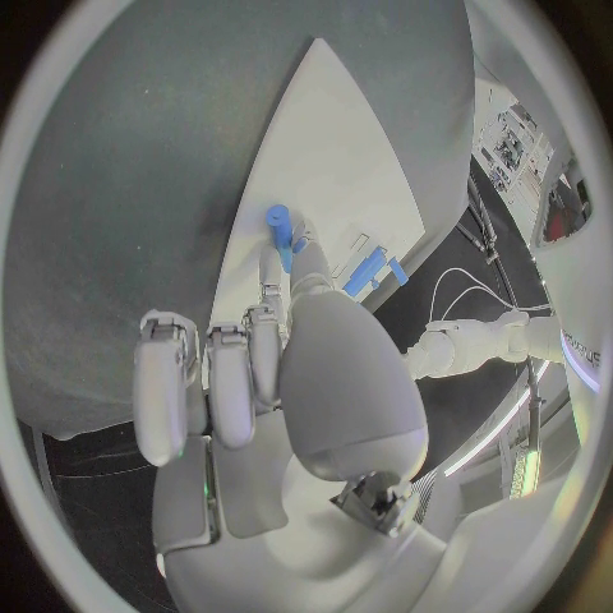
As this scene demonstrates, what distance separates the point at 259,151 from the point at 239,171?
1.4cm

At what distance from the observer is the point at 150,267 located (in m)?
0.079

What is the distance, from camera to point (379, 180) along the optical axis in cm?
12.8

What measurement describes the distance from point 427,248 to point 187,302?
2.073 ft

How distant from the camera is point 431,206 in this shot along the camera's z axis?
23.4 cm

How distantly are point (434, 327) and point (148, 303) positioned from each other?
0.505m

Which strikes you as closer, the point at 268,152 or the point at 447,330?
the point at 268,152

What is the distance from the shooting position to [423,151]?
12.6cm

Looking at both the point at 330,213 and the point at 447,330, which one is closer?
the point at 330,213

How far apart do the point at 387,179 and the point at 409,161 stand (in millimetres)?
36

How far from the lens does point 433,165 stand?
0.152 meters

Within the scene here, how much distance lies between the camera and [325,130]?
7.6 centimetres

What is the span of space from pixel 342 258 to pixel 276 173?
0.374 ft

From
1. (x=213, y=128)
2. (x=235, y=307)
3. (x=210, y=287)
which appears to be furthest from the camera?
(x=235, y=307)

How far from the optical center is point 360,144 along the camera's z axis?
0.305 ft

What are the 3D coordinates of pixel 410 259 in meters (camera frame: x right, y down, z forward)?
(0.319, -0.106, 0.434)

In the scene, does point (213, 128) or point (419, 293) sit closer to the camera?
point (213, 128)

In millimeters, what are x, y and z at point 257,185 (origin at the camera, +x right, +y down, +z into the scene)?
(-23, -52, 83)

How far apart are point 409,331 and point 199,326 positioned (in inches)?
32.47

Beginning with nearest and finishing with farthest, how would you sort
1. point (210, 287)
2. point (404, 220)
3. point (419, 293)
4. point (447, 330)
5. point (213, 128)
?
point (213, 128) → point (210, 287) → point (404, 220) → point (447, 330) → point (419, 293)

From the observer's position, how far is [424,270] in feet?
2.094

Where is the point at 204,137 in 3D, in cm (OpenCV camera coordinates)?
(-4.1, -5.8, 5.4)

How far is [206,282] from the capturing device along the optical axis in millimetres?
117
